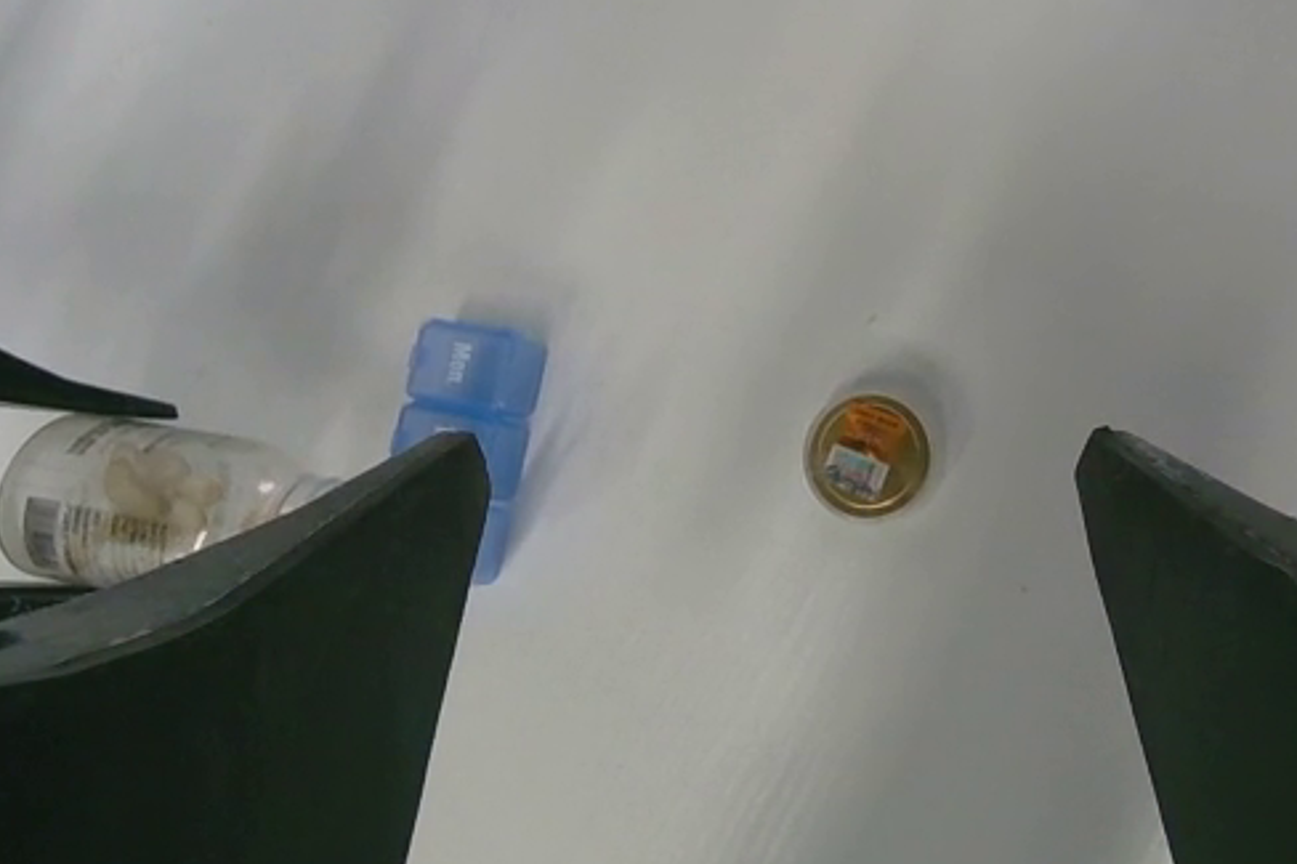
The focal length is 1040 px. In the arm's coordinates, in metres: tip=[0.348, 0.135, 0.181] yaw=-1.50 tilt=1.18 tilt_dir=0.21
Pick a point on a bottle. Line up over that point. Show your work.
Bottle: pixel (104, 501)
Spot straight below the gripper: (970, 538)
Offset right in the image ~ -0.225 m
Offset up in the image ~ 0.009 m
Image right, in the arm's axes = (cos(yaw), sin(yaw)) = (cos(-1.50), sin(-1.50)) = (0.071, -0.997)
Image up, in the arm's axes = (-sin(yaw), cos(yaw)) = (0.997, 0.071)
Move = offset right * image right + offset up * image up = -0.225 * (0.071, -0.997) + 0.009 * (0.997, 0.071) = (-0.007, 0.225) m
New position = tip + move = (0.348, 0.135) + (-0.007, 0.225) = (0.341, 0.360) m
Distance to move = sqrt((-0.007)**2 + 0.225**2) = 0.225 m
Lined up already (within 0.02 m)? 0.225 >= 0.02, so no
